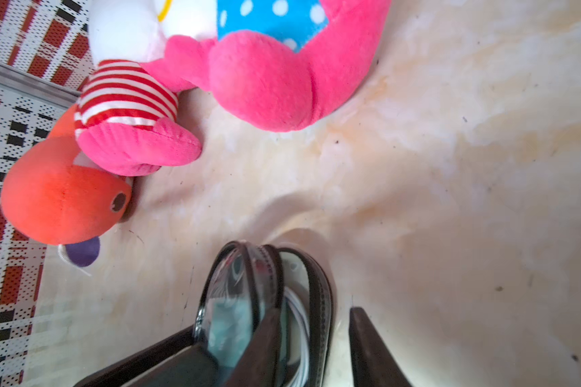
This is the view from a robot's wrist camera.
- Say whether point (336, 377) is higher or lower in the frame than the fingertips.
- Lower.
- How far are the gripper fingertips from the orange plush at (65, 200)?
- Approximately 273 mm.
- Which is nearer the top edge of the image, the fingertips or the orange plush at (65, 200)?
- The orange plush at (65, 200).
